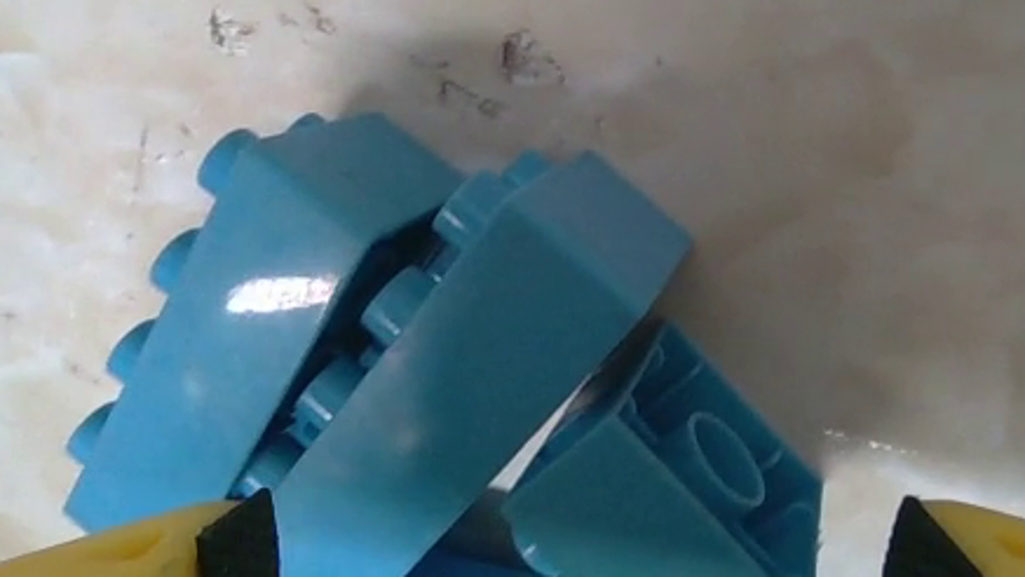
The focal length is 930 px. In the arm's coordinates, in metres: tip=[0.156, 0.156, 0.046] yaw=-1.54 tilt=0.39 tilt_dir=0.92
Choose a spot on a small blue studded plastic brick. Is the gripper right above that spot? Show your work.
Small blue studded plastic brick: pixel (662, 498)
Where the gripper would land: (603, 500)
Gap right in the picture ≈ 0.006 m
Gap up in the picture ≈ 0.001 m
Picture right, in the arm's axes = (cos(yaw), sin(yaw)) = (cos(-1.54), sin(-1.54)) = (0.031, -1.000)
Picture up, in the arm's axes = (-sin(yaw), cos(yaw)) = (1.000, 0.031)
Move = gap right * picture right + gap up * picture up = 0.006 * (0.031, -1.000) + 0.001 * (1.000, 0.031) = (0.001, -0.006) m
Goal = tip + move = (0.156, 0.156) + (0.001, -0.006) = (0.157, 0.150) m
Length of the move = sqrt(0.001^2 + (-0.006)^2) = 0.006 m
Lined up (within 0.02 m)? 0.006 < 0.02, so yes
